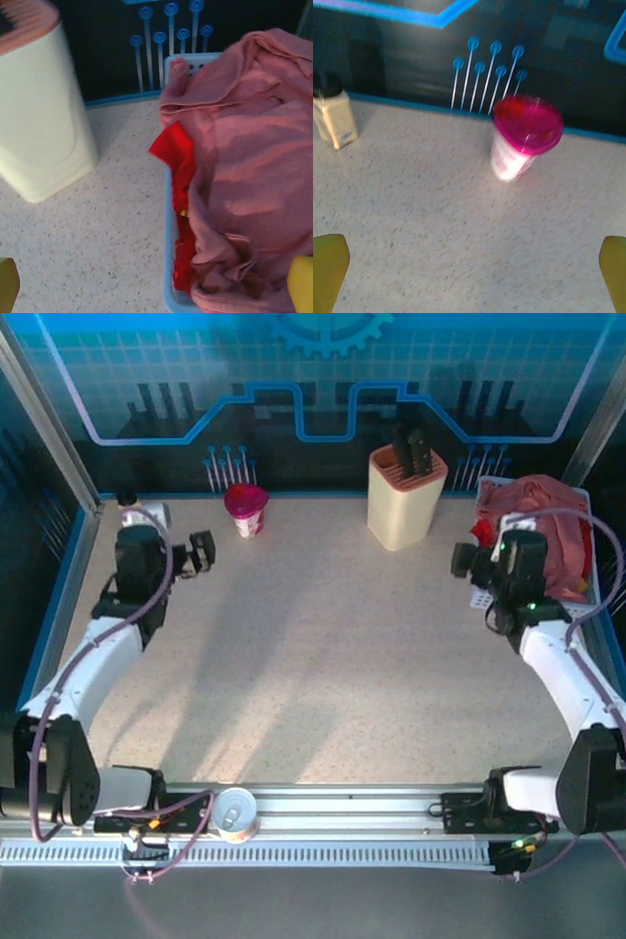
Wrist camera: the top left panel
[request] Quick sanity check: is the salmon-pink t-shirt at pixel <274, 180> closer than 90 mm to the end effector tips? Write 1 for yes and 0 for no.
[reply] 0
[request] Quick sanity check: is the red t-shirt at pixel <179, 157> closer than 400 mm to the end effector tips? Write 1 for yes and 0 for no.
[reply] 1
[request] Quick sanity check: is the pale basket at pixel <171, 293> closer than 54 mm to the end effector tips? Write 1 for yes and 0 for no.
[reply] 0
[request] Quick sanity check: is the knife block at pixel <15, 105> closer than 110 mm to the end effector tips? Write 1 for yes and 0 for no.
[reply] 0
